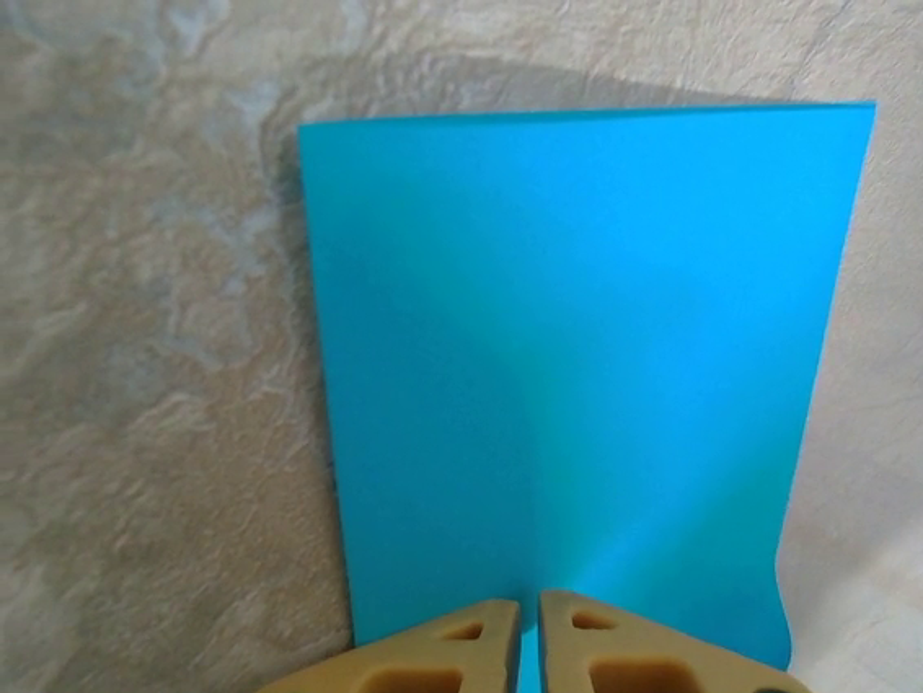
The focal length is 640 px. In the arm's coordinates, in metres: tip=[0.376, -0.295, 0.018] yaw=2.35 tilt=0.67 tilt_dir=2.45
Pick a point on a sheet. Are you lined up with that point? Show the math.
Sheet: at (571, 326)
Where the gripper would land if it went straight down: (520, 618)
Offset right in the image: about 0.005 m
Offset up in the image: about 0.044 m
Image right, in the arm's axes = (cos(yaw), sin(yaw)) = (cos(2.35), sin(2.35)) = (-0.703, 0.711)
Image up, in the arm's axes = (-sin(yaw), cos(yaw)) = (-0.711, -0.703)
Move = offset right * image right + offset up * image up = 0.005 * (-0.703, 0.711) + 0.044 * (-0.711, -0.703) = (-0.035, -0.027) m
Target = tip + move = (0.376, -0.295) + (-0.035, -0.027) = (0.341, -0.322) m
Length of the move = sqrt((-0.035)^2 + (-0.027)^2) = 0.044 m
Lined up (within 0.02 m)? 0.044 >= 0.02, so no
